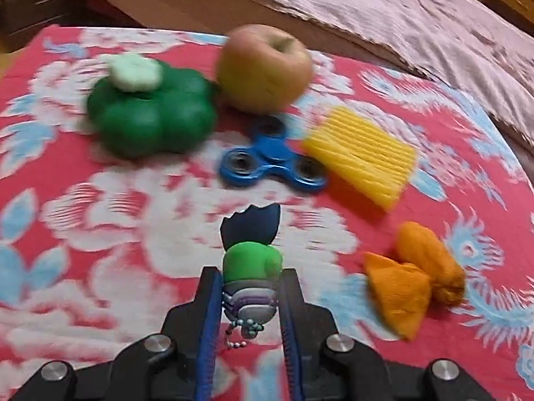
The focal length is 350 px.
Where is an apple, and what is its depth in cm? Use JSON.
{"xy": [264, 67], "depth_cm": 21.9}
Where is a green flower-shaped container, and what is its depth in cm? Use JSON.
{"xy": [151, 113], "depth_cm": 20.5}
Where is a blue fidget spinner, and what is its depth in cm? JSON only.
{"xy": [272, 161], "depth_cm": 22.3}
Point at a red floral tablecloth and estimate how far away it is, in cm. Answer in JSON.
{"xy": [90, 244], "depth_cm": 16.9}
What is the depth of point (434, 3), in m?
1.04
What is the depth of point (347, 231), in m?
0.21
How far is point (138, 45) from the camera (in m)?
0.30
